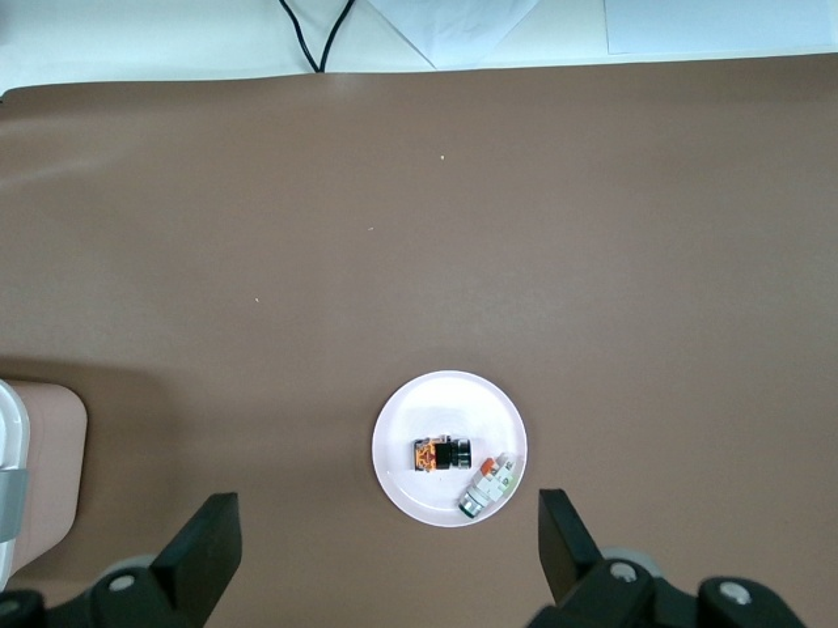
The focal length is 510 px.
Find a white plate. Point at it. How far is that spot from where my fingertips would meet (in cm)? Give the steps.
Where the fingertips would meet: at (388, 500), depth ≈ 16.4 cm
White plate: at (458, 404), depth ≈ 62.1 cm
Forward = object depth − fingertip depth = 62.1 − 16.4 = 45.7 cm
Right of the fingertips ≈ 5.6 cm
Down from the fingertips ≈ 4.9 cm
Total distance = √(forward² + right² + down²) = √(45.7² + 5.6² + 4.9²) = 46.3 cm
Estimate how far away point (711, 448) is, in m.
0.620
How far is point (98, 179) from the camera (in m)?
0.645
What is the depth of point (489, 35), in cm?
66.1
